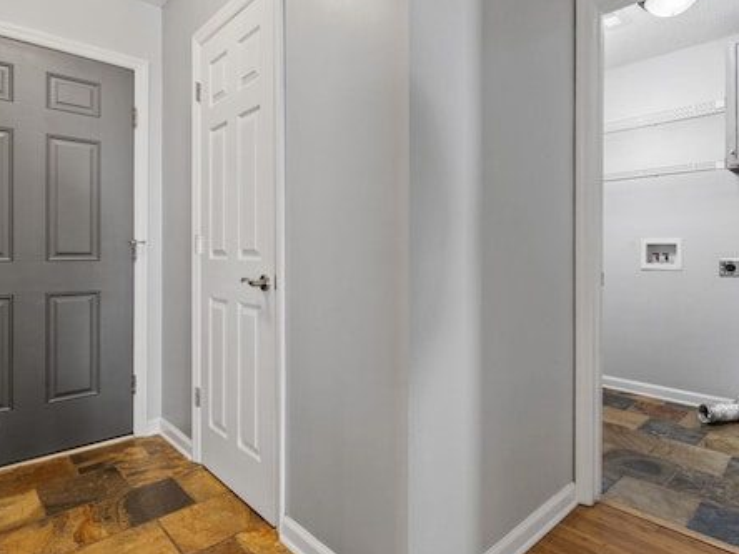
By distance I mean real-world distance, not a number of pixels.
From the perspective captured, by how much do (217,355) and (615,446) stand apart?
7.22ft

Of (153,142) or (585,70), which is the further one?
(153,142)

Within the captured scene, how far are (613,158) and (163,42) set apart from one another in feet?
10.8

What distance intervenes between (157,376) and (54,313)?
0.65 m

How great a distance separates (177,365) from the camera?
266cm

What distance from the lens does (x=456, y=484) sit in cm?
142

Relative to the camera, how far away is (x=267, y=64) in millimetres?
1811

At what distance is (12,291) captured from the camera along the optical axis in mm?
2389

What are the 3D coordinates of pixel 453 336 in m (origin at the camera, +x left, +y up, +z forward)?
(-0.26, -0.18, 1.39)

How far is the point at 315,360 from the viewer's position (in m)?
1.60

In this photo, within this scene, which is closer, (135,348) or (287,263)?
(287,263)

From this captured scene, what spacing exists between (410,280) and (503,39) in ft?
3.05

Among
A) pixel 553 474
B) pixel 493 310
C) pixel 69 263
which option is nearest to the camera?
pixel 493 310

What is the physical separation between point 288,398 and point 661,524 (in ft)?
5.06

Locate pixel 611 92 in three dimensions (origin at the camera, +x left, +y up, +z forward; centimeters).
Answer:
(-197, 150, 355)

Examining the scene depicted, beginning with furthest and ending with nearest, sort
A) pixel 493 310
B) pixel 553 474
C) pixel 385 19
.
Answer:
pixel 553 474 > pixel 493 310 > pixel 385 19

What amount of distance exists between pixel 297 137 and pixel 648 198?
2909mm

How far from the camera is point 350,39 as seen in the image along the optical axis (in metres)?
1.42

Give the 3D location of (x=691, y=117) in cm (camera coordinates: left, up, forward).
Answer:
(-229, 114, 309)

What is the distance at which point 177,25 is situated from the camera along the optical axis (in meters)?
2.60

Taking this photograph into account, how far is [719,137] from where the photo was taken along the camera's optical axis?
2.97 metres

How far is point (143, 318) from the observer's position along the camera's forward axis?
9.09 feet

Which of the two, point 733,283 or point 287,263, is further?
point 733,283
